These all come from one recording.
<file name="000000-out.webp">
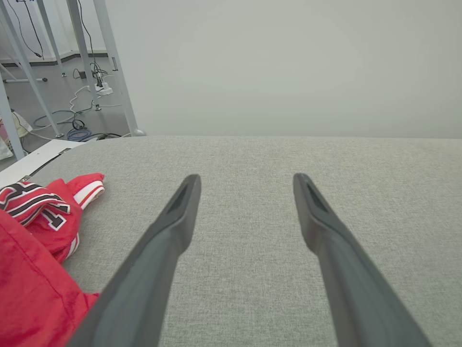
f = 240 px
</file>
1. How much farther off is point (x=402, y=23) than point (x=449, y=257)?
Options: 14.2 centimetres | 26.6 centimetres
26.6 centimetres
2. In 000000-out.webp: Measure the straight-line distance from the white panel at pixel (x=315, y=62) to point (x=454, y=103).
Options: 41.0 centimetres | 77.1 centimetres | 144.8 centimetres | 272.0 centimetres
41.0 centimetres
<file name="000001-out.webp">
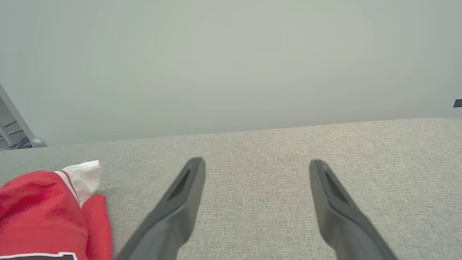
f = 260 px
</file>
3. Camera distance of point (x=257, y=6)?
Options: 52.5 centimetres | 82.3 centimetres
52.5 centimetres
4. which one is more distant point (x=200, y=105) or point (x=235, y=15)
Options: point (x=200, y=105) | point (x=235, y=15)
point (x=200, y=105)
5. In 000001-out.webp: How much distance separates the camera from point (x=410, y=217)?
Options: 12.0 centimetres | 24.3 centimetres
24.3 centimetres
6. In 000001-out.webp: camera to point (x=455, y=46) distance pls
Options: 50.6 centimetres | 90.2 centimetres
50.6 centimetres
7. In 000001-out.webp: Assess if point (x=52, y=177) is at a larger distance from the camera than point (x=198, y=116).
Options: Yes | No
No
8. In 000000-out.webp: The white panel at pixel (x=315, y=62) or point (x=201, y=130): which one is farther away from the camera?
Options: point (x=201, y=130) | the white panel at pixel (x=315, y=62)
point (x=201, y=130)
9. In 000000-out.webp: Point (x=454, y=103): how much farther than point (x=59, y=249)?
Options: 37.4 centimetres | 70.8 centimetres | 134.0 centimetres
37.4 centimetres
